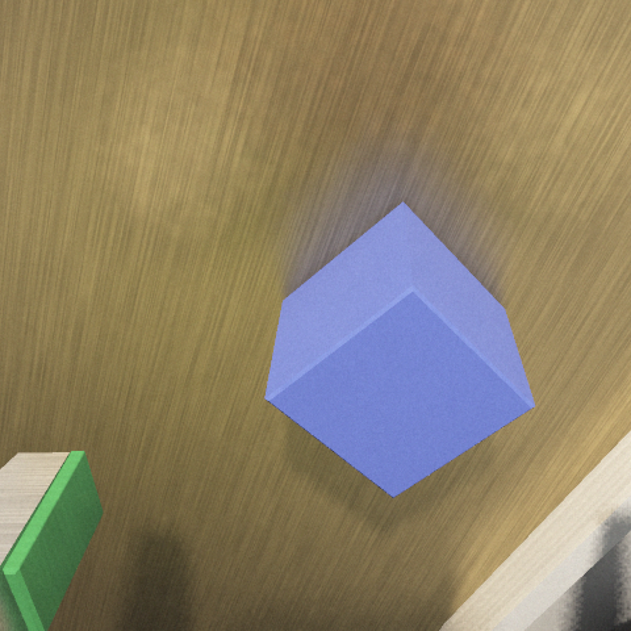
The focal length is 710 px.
<question>If the jaws kept going straight ahead, would they pass within 2.8cm of the surface at (400, 539)?</question>
<answer>No</answer>
<question>How should I move — left/right, up/down — so the gripper aims at the block?</question>
<answer>0.1cm to the left / 1.1cm up</answer>
<question>How far forward is the block, measured from the fingertips along where the gripper points?</question>
<answer>1.5cm</answer>
<question>Looking down the gripper's axis, how far ahead of the tips is the surface at (400, 539)?</question>
<answer>5.0cm</answer>
